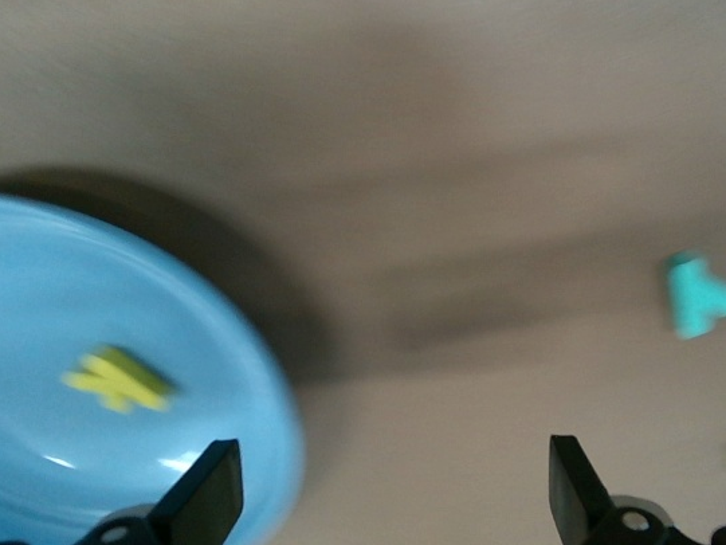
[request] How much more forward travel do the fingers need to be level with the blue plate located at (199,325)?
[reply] 4 centimetres
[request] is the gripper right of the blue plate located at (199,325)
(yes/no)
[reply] Yes
